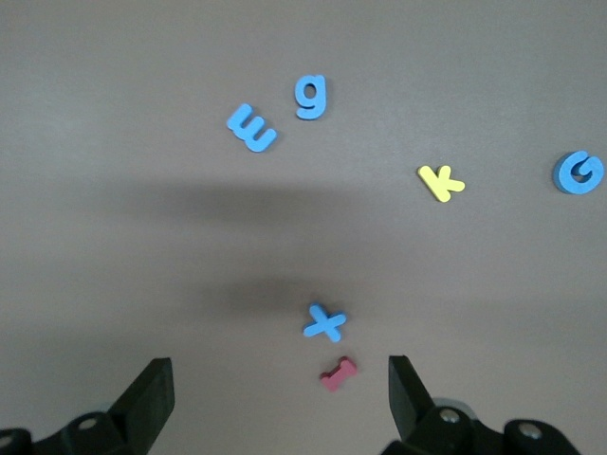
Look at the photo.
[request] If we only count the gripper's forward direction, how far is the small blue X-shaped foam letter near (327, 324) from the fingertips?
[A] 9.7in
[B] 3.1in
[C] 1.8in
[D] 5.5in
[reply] D
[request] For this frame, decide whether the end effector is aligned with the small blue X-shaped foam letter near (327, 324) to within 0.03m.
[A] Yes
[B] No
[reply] B
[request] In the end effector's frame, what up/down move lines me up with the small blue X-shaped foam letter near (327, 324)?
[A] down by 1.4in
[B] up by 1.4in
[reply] A
